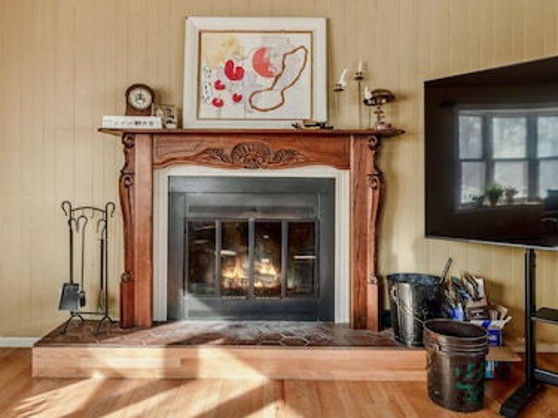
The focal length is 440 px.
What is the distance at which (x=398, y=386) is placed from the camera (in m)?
2.63

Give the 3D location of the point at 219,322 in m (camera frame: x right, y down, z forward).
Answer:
(-0.41, 0.75, 3.02)

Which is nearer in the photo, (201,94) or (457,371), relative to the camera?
(457,371)

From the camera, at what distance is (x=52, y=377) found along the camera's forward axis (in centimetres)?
260

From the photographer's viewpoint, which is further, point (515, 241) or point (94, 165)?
point (94, 165)

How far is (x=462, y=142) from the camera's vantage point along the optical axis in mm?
2582

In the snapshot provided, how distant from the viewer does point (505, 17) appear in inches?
118

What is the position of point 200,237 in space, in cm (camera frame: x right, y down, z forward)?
(-55, 19, 303)

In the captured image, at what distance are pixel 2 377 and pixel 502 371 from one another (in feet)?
9.74

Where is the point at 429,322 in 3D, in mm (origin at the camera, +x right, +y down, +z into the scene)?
(854, 635, 2626)

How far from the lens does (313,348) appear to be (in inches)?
105

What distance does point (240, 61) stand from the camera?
2910 millimetres

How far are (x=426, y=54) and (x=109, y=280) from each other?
2.70 meters

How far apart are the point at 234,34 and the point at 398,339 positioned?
7.34 ft

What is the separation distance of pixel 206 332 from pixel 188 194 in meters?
0.91

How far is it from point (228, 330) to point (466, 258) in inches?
67.0

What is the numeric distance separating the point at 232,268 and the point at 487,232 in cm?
160

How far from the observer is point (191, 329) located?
2.89 metres

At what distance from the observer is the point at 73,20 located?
2.86m

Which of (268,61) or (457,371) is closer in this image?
(457,371)

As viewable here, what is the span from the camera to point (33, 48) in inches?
113
